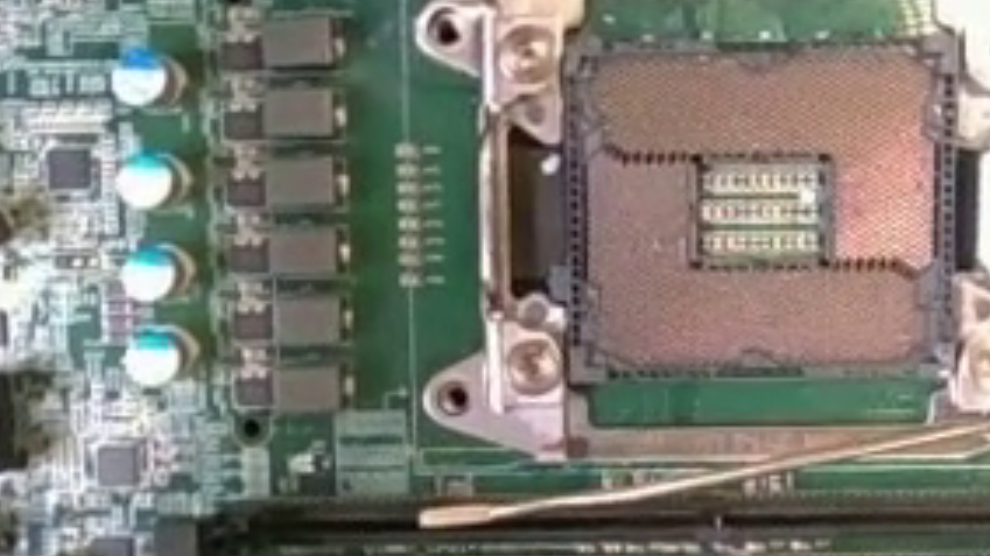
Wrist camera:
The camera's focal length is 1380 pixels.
<question>If you stood behind the camera looking the way it points, which hand would be on the side of the square processor socket: left or right?</question>
<answer>right</answer>
<question>Which half of the picture would contain the square processor socket, left or right, after a flip that keeps the top and bottom edges where they are?</question>
<answer>left</answer>
